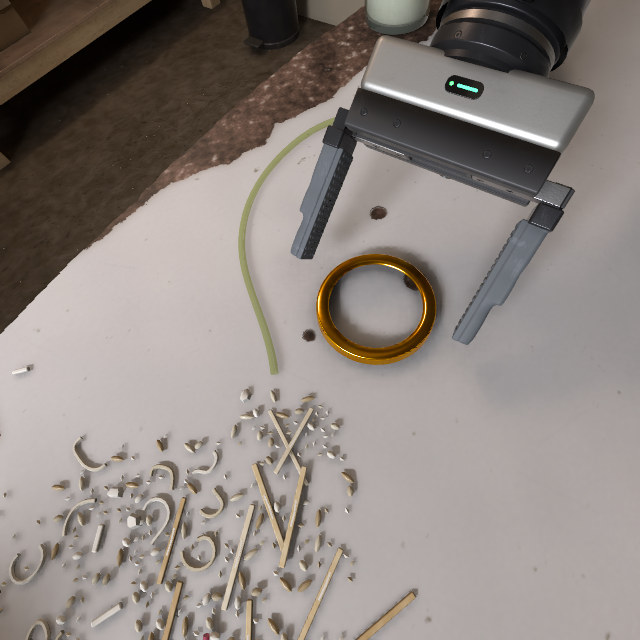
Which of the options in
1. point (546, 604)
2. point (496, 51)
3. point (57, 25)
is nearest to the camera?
point (496, 51)

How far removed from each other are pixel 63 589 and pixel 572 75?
58.5 centimetres

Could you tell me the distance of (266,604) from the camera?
0.191m

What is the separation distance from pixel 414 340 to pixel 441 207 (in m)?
0.128

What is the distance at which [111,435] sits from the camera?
0.237m

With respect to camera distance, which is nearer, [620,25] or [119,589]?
[119,589]

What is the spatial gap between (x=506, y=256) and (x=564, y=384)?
0.102 metres

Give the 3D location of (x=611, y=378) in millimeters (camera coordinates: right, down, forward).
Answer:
(189, 38, 224)

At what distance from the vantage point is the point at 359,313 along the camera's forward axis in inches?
10.18

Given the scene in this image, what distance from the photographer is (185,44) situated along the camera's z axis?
5.702 feet

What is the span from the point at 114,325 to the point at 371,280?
8.06 inches

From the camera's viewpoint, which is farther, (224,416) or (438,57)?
(224,416)

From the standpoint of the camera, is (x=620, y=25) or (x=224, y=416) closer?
(x=224, y=416)

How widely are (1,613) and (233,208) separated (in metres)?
0.311

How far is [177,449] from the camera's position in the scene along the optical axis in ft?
0.753

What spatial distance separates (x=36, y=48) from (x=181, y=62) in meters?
0.571

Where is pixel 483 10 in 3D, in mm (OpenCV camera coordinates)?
(75, -142, 159)

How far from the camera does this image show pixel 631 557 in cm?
18.6

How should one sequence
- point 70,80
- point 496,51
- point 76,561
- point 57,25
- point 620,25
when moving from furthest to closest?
point 70,80, point 57,25, point 620,25, point 76,561, point 496,51

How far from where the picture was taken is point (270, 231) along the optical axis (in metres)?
0.297

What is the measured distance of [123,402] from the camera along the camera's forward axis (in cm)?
24.6

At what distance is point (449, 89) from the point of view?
0.572 ft

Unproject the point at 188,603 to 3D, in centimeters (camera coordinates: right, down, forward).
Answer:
(-7.4, 15.9, 19.5)
